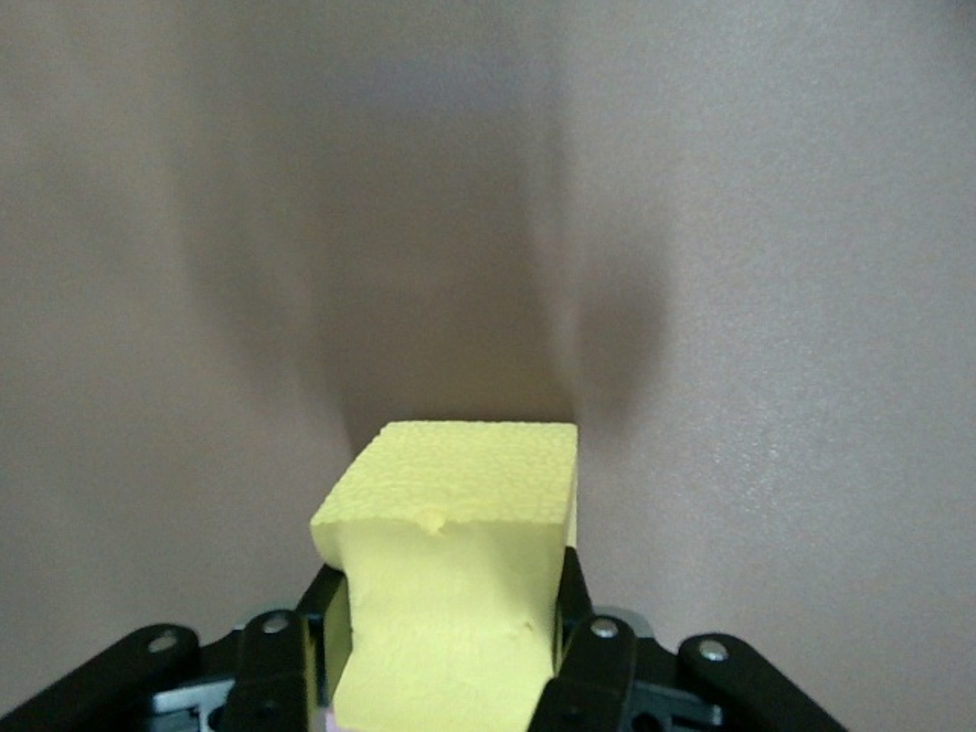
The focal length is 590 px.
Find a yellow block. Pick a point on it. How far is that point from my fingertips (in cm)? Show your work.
Where the fingertips would meet: at (455, 595), depth ≈ 16.4 cm
Yellow block: at (446, 526), depth ≈ 12.8 cm
Forward = object depth - fingertip depth = 12.8 - 16.4 = -3.6 cm
Right of the fingertips ≈ 0.0 cm
Down from the fingertips ≈ -2.9 cm
Straight-line distance = √(forward² + right² + down²) = √((-3.6)² + 0.0² + (-2.9)²) = 4.6 cm
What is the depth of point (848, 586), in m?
0.175
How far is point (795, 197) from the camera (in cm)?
14.9
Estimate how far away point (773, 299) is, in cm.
15.6
